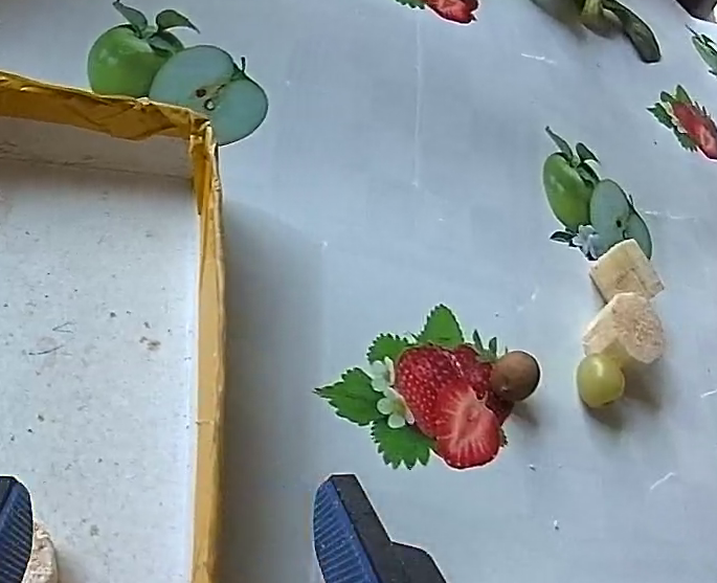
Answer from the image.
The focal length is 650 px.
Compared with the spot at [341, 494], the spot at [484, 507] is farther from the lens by 14.4 cm.
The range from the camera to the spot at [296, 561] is 21.4 cm.
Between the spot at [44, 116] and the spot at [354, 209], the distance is 14.5 cm.
